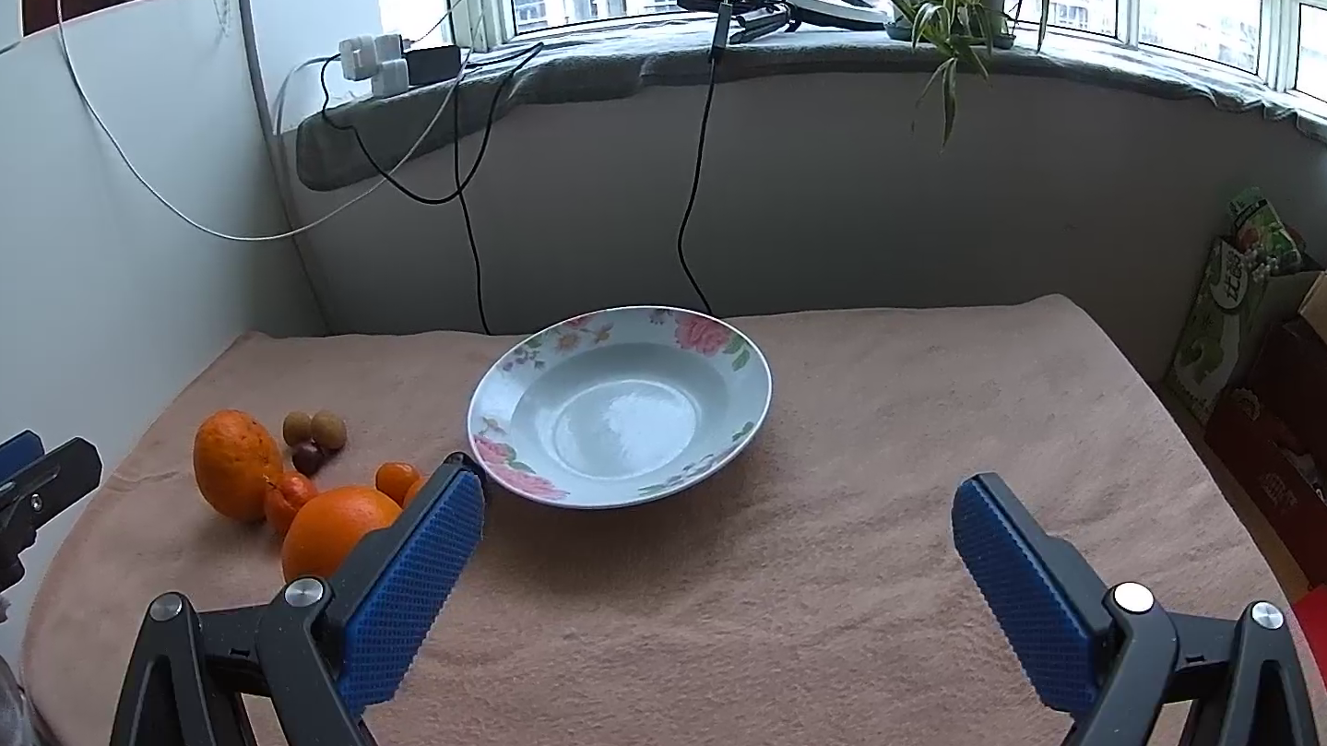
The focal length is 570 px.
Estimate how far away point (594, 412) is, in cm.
34.5
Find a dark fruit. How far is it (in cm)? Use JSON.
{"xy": [307, 455], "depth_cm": 30.3}
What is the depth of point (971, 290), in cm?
58.3
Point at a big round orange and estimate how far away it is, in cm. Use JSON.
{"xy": [338, 518], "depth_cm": 20.8}
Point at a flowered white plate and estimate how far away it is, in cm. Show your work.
Location: (620, 406)
Opposite edges: (468, 437), (770, 377)
Size in pixels = √((770 − 468)² + (437 − 377)²) = 308 px
Actual size ≈ 17.6 cm
Distance from the camera = focal length × actual size ÷ size in pixels = 570 × 17.6 ÷ 308 = 32.6 cm
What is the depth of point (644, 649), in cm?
20.9
